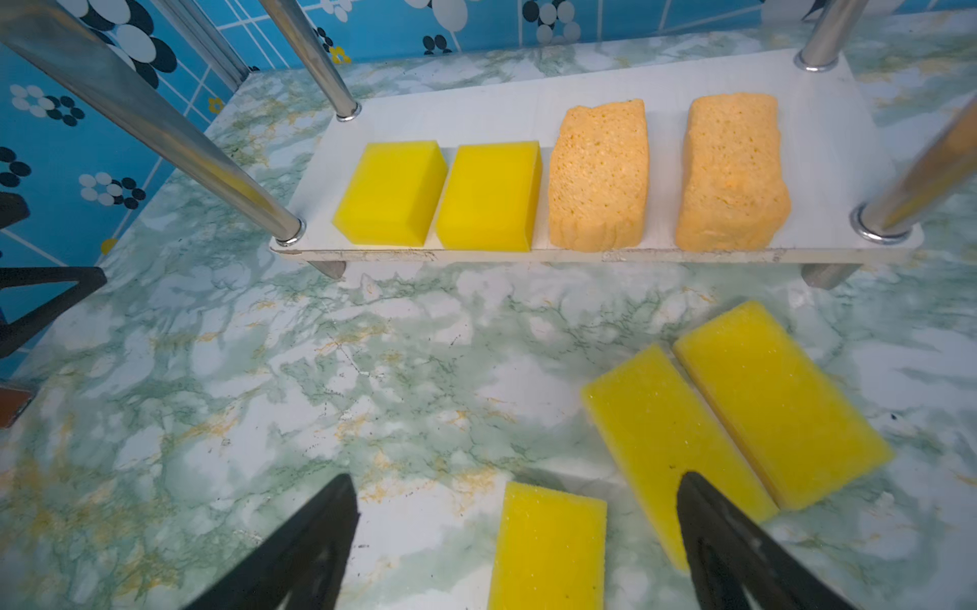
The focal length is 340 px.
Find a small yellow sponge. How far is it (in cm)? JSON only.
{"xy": [547, 573], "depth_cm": 21.4}
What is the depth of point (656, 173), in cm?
27.0
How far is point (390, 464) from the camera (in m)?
0.277
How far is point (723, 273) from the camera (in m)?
0.291
